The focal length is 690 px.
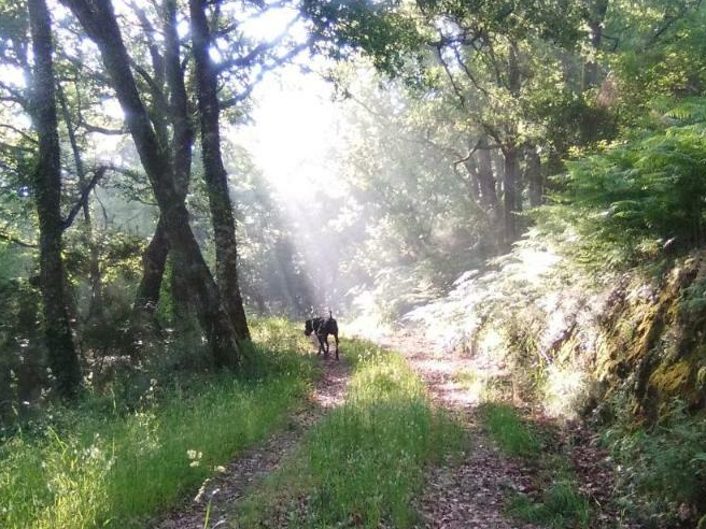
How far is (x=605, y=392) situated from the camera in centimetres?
875

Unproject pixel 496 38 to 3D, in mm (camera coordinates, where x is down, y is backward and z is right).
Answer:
(-6141, -19559, 3969)

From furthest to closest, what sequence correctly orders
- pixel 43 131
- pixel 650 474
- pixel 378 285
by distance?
pixel 378 285 > pixel 43 131 > pixel 650 474

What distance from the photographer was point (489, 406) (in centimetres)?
1072

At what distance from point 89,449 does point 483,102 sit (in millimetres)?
21416

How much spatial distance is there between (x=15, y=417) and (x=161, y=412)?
2.41 meters

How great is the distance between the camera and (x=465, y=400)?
38.8 feet

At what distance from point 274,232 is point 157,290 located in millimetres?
31534

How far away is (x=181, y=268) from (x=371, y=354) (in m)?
5.51

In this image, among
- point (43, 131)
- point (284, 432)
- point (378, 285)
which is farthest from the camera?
point (378, 285)

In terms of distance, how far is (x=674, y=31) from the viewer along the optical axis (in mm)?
16311

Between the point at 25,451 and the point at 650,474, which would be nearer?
the point at 650,474

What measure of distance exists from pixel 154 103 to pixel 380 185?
946 inches

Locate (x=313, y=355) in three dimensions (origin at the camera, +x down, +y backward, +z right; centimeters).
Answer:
(223, -1667, -94)

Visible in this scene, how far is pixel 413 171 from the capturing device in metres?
42.7

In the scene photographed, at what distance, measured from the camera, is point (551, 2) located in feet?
50.0

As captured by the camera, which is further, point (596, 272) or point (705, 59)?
point (705, 59)

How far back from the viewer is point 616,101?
16365 mm

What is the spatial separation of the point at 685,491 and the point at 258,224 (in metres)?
43.7

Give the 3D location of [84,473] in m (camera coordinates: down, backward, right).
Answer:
(2.09, -6.81, -2.65)

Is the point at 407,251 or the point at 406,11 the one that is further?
the point at 407,251

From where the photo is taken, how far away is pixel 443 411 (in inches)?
414

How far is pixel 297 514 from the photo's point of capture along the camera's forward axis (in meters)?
6.34
